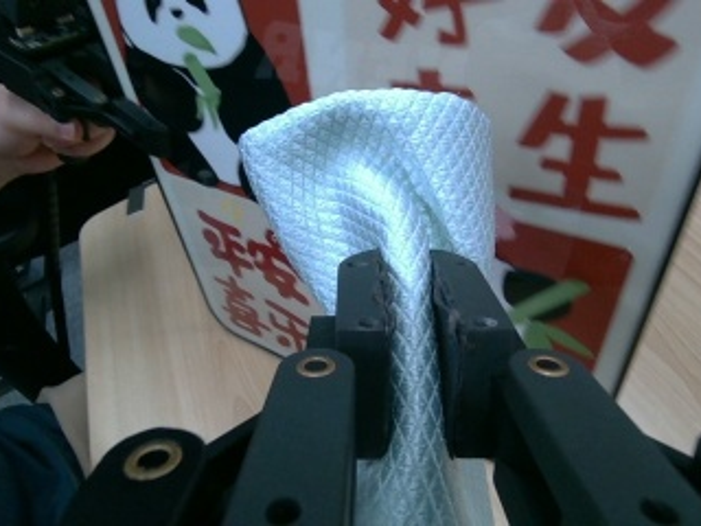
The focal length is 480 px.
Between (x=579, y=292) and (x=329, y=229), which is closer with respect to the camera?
(x=329, y=229)

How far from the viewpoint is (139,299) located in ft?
1.54

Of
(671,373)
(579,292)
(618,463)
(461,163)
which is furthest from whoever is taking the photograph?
(671,373)

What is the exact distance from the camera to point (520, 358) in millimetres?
72

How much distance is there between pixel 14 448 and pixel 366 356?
441 mm

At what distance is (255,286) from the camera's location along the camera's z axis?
333 mm

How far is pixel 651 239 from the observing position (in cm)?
15.4

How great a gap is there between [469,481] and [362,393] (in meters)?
0.03

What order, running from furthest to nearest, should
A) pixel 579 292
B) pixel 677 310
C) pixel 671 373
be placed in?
pixel 677 310
pixel 671 373
pixel 579 292

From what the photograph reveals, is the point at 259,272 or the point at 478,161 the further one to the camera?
the point at 259,272

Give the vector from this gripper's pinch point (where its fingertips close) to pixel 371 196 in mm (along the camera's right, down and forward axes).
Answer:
(-7, -24, 0)

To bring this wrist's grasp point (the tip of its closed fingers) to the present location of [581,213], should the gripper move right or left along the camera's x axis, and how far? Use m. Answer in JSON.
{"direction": "right", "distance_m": 0.069}

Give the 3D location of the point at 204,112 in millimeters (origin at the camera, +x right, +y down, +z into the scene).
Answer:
(-79, -81, 259)

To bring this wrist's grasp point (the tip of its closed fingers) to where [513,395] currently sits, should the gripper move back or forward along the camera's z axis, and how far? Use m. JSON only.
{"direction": "back", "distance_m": 0.044}

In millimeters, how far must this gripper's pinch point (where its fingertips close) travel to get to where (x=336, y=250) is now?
21

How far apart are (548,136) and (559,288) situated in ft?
0.21

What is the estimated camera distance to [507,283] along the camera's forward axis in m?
0.20

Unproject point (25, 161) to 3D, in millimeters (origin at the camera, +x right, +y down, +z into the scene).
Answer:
(-261, -82, 386)

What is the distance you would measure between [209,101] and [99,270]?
13.28 inches

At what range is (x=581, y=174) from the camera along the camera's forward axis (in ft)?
0.51

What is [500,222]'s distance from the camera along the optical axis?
184mm

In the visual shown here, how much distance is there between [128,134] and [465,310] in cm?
28.4

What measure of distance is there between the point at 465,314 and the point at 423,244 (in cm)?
2.7

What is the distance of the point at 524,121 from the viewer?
157 mm

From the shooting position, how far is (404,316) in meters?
0.09

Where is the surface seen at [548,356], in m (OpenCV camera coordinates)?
(0.031, 0.014, 0.072)
